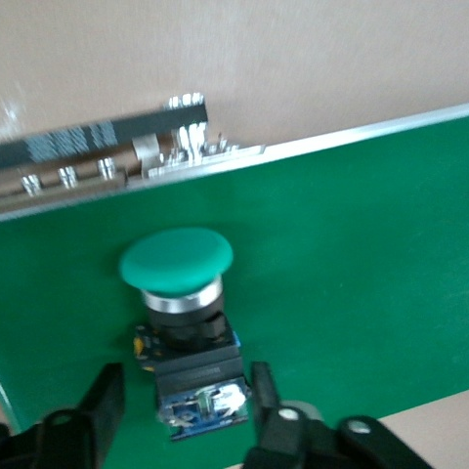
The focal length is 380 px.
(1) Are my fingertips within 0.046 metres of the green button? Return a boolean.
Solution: False
